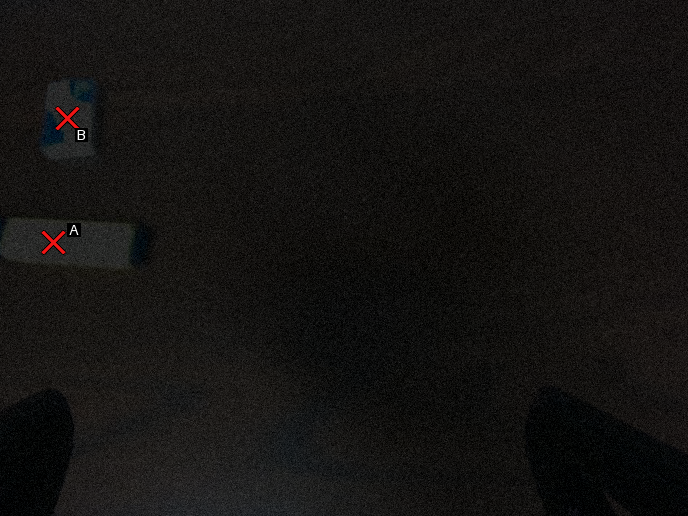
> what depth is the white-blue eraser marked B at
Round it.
30cm
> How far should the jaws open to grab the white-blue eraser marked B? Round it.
4cm
